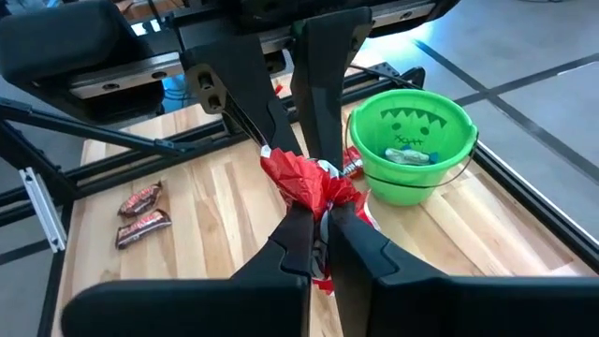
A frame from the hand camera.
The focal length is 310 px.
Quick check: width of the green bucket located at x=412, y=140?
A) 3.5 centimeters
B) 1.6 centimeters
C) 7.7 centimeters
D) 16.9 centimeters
D) 16.9 centimeters
